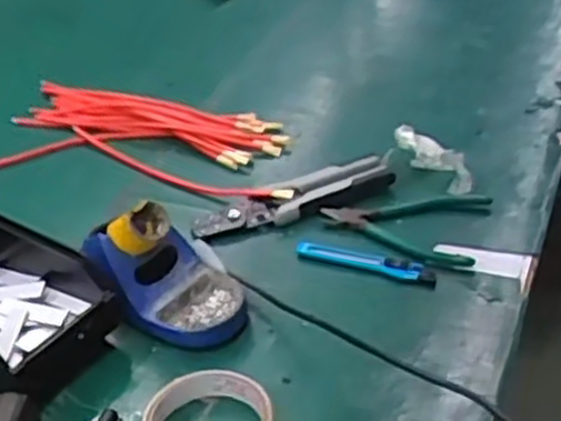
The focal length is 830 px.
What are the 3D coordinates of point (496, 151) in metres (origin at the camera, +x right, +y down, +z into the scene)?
(0.220, -0.060, 0.847)

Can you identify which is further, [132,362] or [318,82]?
[318,82]

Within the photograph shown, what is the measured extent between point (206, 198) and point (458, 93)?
0.333 m

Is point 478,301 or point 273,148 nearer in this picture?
point 478,301

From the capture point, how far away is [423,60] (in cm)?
102.0

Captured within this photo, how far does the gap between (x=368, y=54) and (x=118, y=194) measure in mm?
378

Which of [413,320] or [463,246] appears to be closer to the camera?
[413,320]

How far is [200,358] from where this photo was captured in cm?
63.0

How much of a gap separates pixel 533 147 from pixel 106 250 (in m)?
0.459

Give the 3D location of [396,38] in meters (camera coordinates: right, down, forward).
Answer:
(0.149, -0.222, 1.081)

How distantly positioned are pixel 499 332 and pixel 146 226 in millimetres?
286

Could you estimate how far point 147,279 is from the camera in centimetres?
66.4

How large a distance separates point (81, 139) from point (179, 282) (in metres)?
0.283

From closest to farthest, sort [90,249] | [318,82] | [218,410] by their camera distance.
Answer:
[218,410] → [90,249] → [318,82]

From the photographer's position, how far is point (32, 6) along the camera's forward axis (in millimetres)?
1238

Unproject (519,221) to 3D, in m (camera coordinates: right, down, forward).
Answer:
(0.216, 0.010, 0.748)

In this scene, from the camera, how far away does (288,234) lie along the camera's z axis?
2.471 ft

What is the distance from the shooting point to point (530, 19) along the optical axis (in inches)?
44.22

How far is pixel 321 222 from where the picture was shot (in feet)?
2.490

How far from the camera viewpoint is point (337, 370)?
600 millimetres

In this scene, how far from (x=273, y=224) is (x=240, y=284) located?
0.098 m

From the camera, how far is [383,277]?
694mm

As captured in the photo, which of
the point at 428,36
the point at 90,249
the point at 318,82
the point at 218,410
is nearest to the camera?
the point at 218,410
